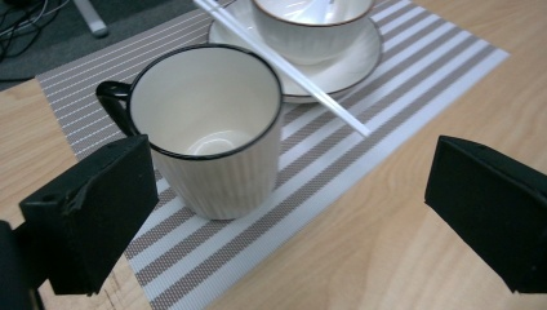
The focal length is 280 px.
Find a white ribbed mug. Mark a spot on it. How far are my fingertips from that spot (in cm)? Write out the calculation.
Where the fingertips would meet: pixel (286, 143), depth ≈ 10.8 cm
White ribbed mug: pixel (213, 160), depth ≈ 13.7 cm
Ahead = object depth − fingertip depth = 13.7 − 10.8 = 2.9 cm
Right of the fingertips ≈ -3.4 cm
Down from the fingertips ≈ 0.7 cm
Total distance = √(ahead² + right² + down²) = √(2.9² + (-3.4)² + 0.7²) = 4.5 cm
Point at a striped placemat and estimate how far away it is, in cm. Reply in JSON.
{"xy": [413, 71], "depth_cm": 31.0}
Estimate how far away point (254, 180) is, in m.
0.172
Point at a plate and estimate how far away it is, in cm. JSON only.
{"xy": [348, 63], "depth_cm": 30.0}
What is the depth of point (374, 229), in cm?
21.7
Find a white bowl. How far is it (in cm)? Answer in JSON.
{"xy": [310, 25], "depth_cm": 22.9}
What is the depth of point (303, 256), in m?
0.206
